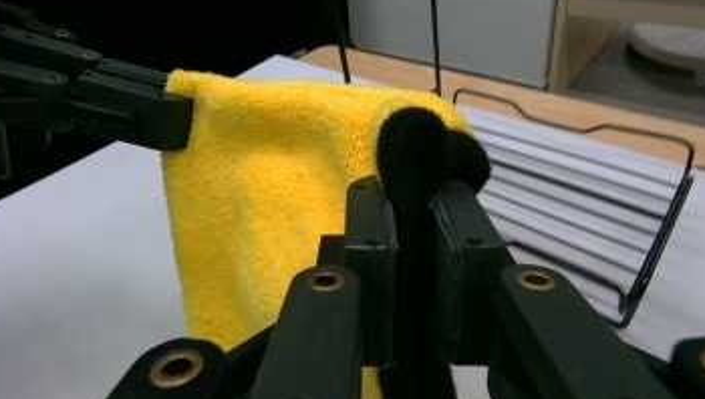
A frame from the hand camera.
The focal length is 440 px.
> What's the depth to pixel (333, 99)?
156 mm
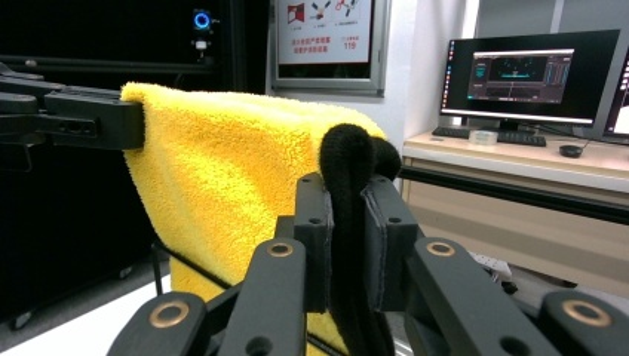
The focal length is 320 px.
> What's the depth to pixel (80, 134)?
151 mm
